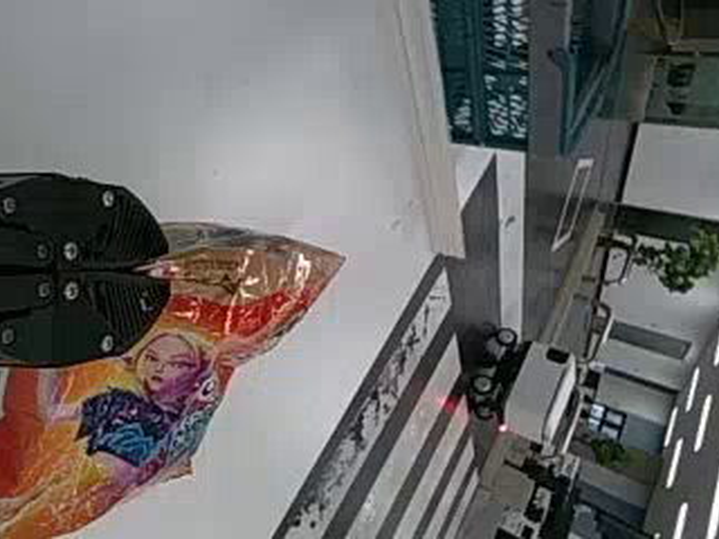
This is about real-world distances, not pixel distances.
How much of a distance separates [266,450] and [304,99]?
1.094 feet

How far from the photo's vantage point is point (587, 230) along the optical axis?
7.617 meters

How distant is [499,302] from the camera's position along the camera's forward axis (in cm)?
441.2

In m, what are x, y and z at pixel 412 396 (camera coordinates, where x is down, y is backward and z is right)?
(0.808, -3.143, 0.329)

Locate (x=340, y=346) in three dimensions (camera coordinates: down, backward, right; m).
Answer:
(0.088, -0.555, -0.023)

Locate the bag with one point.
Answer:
[140,414]

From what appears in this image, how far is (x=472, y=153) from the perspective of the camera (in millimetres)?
746

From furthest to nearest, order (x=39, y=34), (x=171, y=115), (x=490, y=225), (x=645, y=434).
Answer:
1. (x=645, y=434)
2. (x=490, y=225)
3. (x=171, y=115)
4. (x=39, y=34)

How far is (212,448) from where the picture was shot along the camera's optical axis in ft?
1.339

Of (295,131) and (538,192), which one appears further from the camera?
(538,192)

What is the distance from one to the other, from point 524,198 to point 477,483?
3.639m

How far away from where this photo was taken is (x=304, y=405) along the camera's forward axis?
52.3cm

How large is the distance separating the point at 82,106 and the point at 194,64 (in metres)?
0.080

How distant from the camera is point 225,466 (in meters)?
0.431

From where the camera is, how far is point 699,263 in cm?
742.7

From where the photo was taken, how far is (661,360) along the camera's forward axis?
42.862 ft

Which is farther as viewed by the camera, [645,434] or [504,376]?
[645,434]

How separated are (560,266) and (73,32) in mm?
7074
